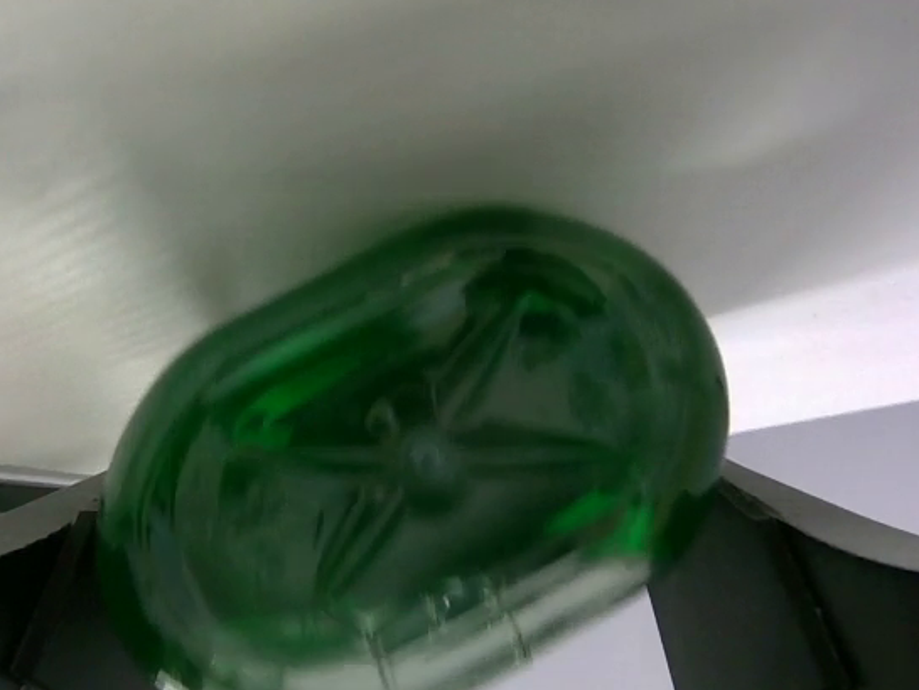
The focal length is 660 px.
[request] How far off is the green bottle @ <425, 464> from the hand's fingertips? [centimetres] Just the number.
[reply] 5.8
